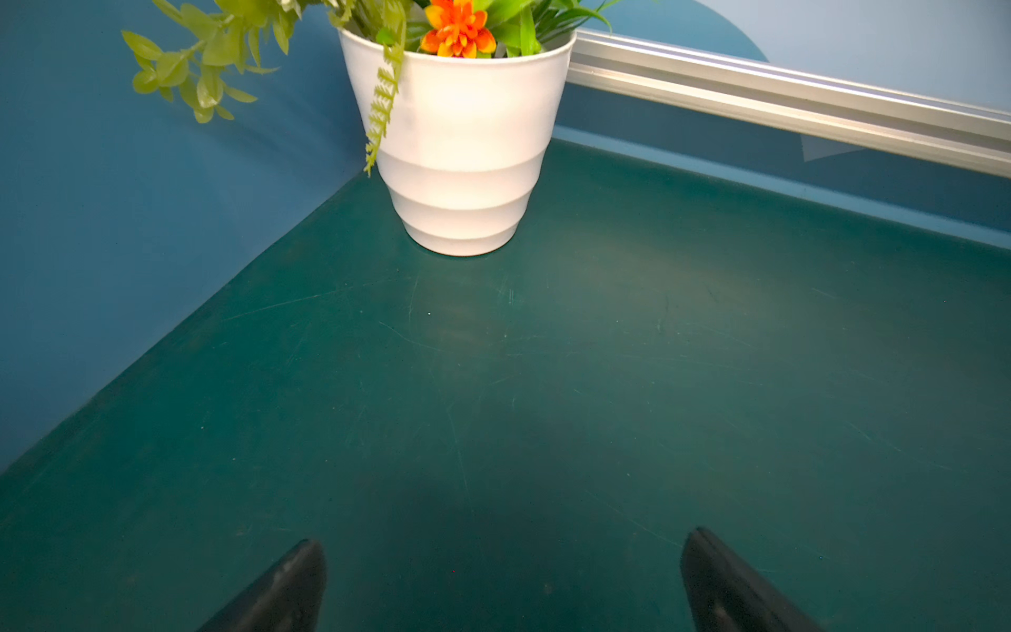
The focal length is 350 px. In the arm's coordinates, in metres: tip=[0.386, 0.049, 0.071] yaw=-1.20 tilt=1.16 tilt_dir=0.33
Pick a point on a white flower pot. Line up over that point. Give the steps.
White flower pot: at (472, 121)
Going straight down, the gripper lands at: (485, 573)
Error right in the image ≈ -0.017 m
Error up in the image ≈ 0.161 m
Image right, in the arm's axes = (cos(yaw), sin(yaw)) = (cos(-1.20), sin(-1.20)) = (0.362, -0.932)
Image up, in the arm's axes = (-sin(yaw), cos(yaw)) = (0.932, 0.362)
Move = error right × image right + error up × image up = -0.017 × (0.362, -0.932) + 0.161 × (0.932, 0.362) = (0.144, 0.074) m
Target = tip + move = (0.386, 0.049) + (0.144, 0.074) = (0.530, 0.123) m
Distance to move = √(0.144² + 0.074²) = 0.162 m
Lined up before the move (within 0.02 m)? 0.162 ≥ 0.02, so no
